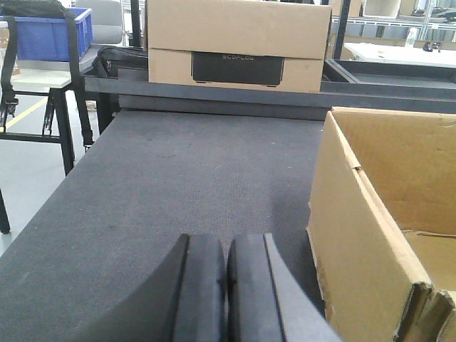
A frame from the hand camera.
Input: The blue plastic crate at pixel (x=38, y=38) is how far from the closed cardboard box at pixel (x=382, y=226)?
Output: About 58.5 inches
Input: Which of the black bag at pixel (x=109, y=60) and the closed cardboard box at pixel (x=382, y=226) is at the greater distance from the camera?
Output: The black bag
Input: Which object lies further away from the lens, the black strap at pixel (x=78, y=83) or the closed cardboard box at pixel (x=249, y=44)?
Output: The black strap
